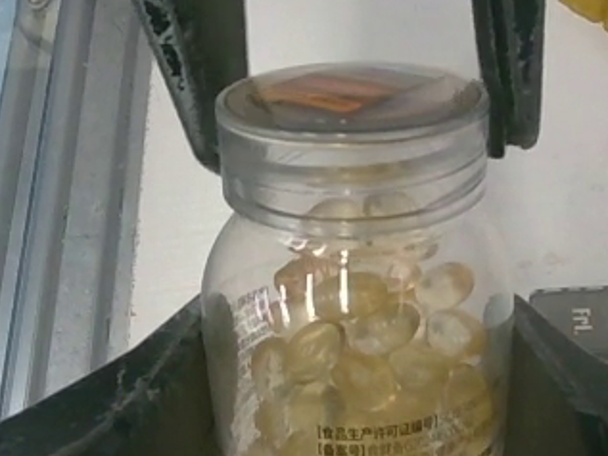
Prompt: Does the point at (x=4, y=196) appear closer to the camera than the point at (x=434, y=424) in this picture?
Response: No

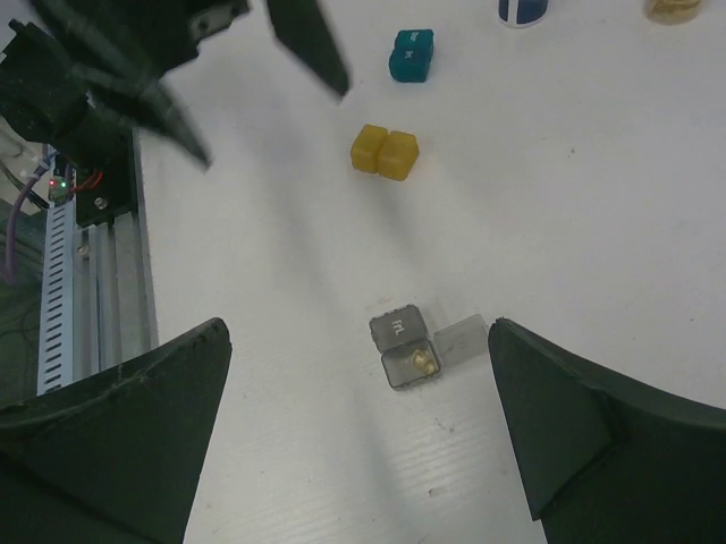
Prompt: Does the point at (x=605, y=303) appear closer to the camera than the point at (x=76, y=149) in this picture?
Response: Yes

